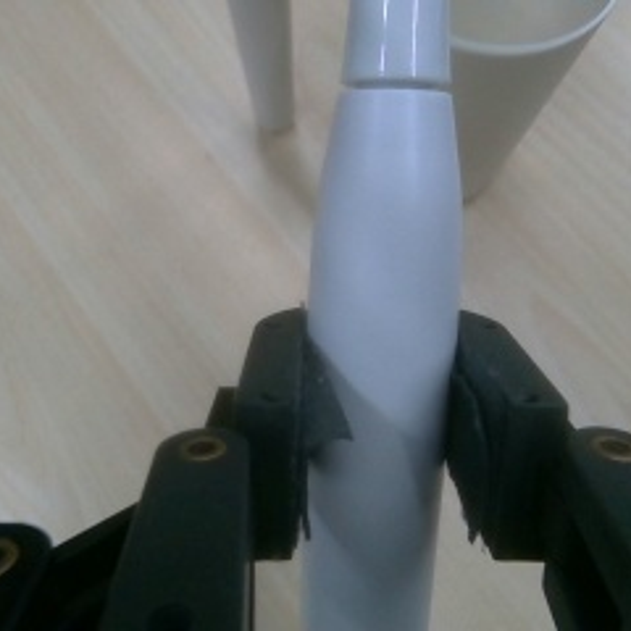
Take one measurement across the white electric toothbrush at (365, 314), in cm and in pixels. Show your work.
Real size ≈ 2.2 cm
Edge pixels: (307, 311), (454, 320)
Size in pixels = √((454 - 307)² + (320 - 311)²) = 147 px
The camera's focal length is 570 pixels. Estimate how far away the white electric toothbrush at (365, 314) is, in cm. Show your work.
Depth = focal length × real size / size in pixels = 570 × 2.2 / 147 = 8.5 cm
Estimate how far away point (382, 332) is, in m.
0.082
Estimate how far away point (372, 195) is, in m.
0.080
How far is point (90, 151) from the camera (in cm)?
24.7
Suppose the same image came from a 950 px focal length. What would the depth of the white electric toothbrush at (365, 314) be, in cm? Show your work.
Depth = focal length × real size / size in pixels = 950 × 2.2 / 147 = 14.2 cm
